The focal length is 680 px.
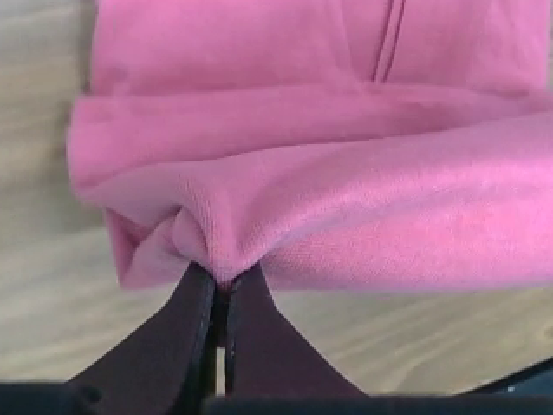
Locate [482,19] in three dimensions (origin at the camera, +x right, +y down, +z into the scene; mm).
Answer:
(100, -91, 329)

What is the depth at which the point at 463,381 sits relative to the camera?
383 millimetres

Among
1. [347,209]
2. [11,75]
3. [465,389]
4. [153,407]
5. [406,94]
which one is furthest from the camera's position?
[465,389]

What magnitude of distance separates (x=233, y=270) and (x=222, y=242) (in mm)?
12

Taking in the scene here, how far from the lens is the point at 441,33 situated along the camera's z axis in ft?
1.054

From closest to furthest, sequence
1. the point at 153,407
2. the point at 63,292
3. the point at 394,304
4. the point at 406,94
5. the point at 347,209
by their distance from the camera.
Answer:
the point at 153,407
the point at 347,209
the point at 63,292
the point at 406,94
the point at 394,304

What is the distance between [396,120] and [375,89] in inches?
0.68

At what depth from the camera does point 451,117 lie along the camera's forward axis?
31.1 centimetres

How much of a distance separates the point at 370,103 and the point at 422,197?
0.141 meters

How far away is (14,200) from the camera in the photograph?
266 mm

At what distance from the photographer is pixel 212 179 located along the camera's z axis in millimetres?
164

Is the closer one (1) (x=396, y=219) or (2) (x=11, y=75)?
(1) (x=396, y=219)

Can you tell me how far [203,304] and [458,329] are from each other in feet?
0.951

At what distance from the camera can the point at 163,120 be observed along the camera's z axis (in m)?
0.269

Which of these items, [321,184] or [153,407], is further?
[321,184]

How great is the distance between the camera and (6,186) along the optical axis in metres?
0.263

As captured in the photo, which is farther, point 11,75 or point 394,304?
point 394,304

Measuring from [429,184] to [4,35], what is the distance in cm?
17.4

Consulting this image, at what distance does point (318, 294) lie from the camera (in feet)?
1.091

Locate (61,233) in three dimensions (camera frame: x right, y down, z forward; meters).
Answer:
(-0.088, 0.011, 0.276)

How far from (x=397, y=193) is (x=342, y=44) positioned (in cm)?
15.1

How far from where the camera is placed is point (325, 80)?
0.298 meters

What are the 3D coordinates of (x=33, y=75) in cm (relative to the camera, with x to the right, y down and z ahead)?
(-9.4, -5.1, 25.8)
